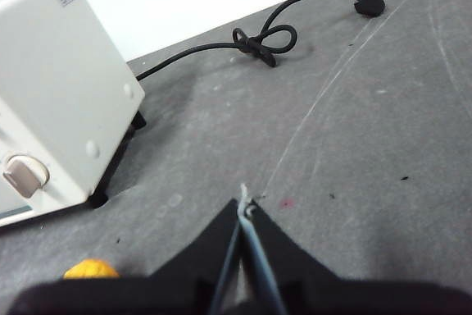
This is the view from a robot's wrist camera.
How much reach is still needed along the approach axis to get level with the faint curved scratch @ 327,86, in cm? 28.0
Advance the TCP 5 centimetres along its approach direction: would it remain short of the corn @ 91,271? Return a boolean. True
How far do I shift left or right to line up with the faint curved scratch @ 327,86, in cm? right 9.2
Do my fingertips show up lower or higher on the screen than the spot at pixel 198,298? Higher
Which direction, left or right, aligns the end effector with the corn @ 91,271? left
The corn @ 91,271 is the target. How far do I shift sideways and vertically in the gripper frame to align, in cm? left 10.8, down 11.4
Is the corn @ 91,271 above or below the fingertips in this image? Below
